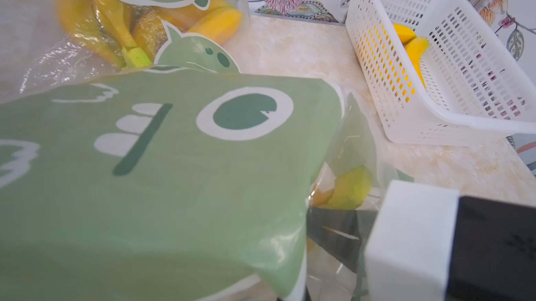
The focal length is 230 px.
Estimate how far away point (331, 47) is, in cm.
43.1
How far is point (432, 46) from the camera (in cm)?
49.3
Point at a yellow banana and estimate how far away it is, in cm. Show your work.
Location: (78, 20)
Edge pixels: (68, 35), (97, 21)
Apparent span = √((97 - 68)² + (35 - 21)²) = 32 px
True span ≈ 3.2 cm
Depth = focal length · true span / apparent span = 230 · 3.2 / 32 = 23.0 cm
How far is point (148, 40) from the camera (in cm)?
24.6
